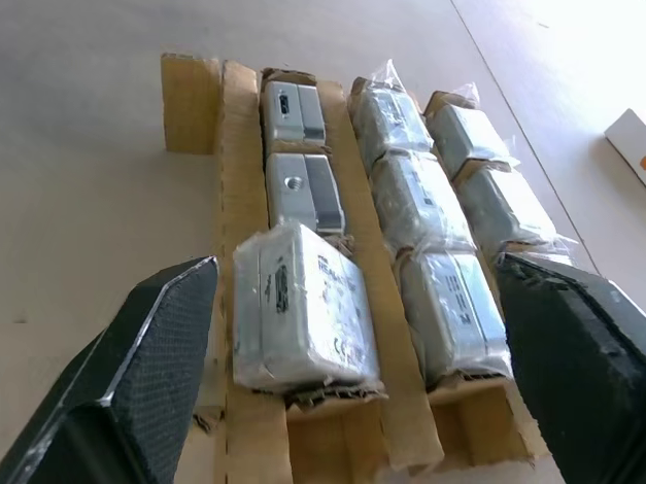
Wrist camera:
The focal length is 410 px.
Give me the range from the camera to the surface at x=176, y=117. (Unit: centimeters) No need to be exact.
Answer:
It's roughly 18 centimeters from the lens.
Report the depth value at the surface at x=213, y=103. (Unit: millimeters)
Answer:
Depth: 181 millimeters.
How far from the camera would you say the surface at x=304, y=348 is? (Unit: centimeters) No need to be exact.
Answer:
Depth: 9 centimeters.
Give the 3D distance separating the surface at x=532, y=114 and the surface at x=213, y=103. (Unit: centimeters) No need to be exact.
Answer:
24 centimeters or so.
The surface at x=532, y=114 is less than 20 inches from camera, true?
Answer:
Yes
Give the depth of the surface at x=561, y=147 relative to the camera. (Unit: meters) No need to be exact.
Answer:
About 0.29 meters from the camera.
